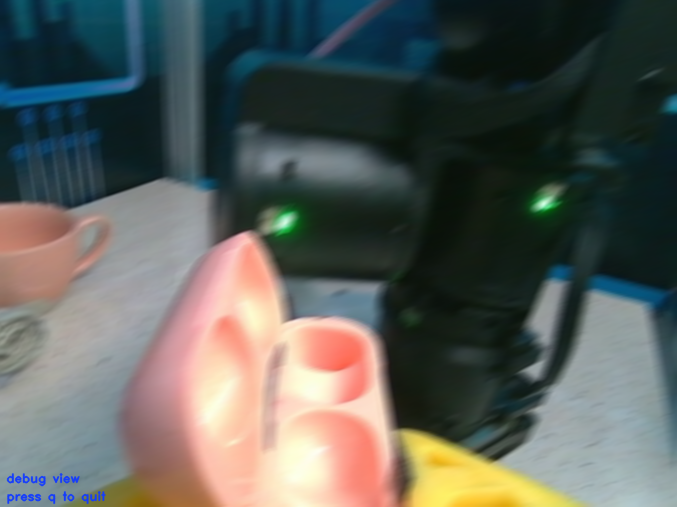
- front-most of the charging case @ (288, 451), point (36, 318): charging case @ (288, 451)
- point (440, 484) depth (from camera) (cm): 7.0
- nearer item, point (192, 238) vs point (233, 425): point (233, 425)
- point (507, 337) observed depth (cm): 18.9
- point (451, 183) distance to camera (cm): 17.3
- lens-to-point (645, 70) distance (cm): 13.8
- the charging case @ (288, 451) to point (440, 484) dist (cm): 2.2
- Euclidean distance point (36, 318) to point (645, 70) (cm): 39.1
